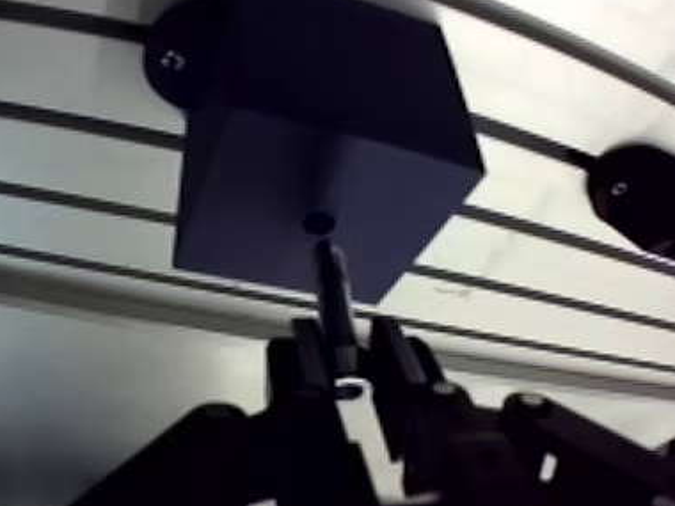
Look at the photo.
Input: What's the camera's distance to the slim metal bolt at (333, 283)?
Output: 18.8cm
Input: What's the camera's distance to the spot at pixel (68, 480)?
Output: 58.9cm
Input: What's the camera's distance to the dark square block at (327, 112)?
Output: 17.8cm
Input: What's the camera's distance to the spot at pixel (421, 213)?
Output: 20.3cm
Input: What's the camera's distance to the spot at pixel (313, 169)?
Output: 18.5cm
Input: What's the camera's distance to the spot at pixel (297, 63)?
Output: 18.6cm
